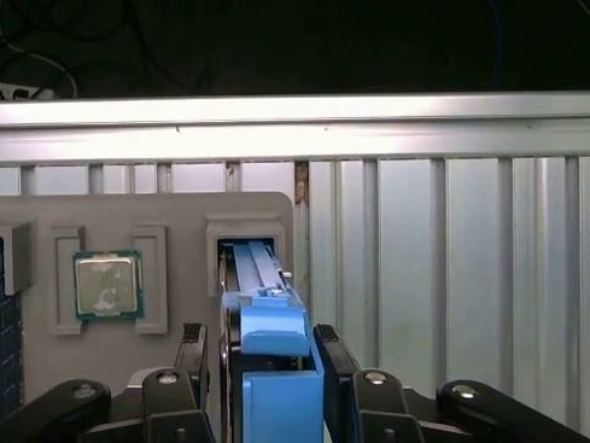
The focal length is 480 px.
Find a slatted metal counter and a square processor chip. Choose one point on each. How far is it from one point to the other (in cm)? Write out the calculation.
Slatted metal counter: at (451, 263), depth ≈ 27.8 cm
Square processor chip: at (106, 284), depth ≈ 25.5 cm
Offset in the image plane ≈ 19.6 cm
Depth offset = 27.8 - 25.5 = 2.3 cm
Straight-line distance = √(offset in the image plane² + depth offset²) = √(19.6² + 2.3²) = 19.7 cm
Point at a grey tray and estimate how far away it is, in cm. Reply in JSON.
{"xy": [162, 213], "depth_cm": 26.7}
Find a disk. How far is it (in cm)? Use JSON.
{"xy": [281, 400], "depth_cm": 11.4}
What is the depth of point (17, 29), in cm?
109.9
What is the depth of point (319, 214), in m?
0.277
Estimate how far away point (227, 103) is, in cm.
27.4
